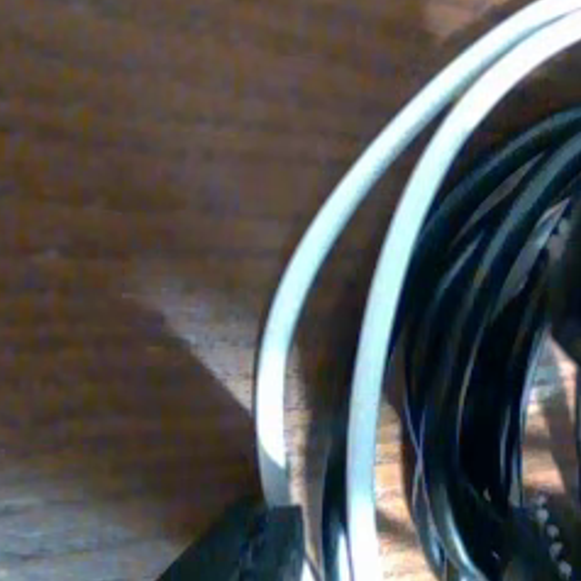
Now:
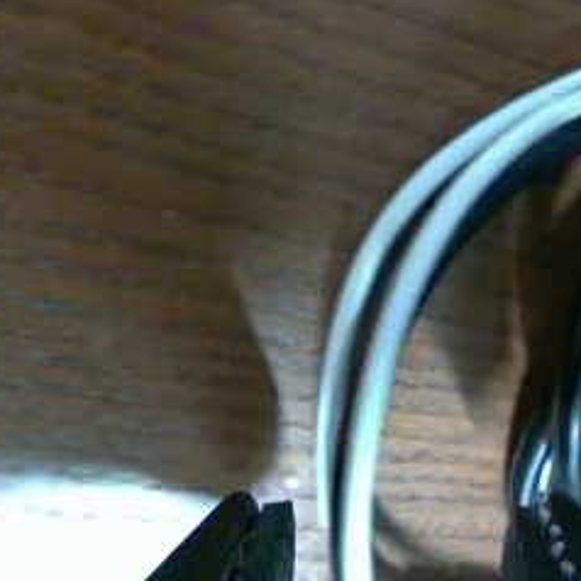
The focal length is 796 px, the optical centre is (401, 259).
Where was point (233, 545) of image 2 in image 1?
on the gripper
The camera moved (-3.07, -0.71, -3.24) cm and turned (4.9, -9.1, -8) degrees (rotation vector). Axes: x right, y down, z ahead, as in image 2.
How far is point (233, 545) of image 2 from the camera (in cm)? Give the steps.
Match in image 1: it moves with the camera, so can't triangulate
Depth ≈ 7.9 cm
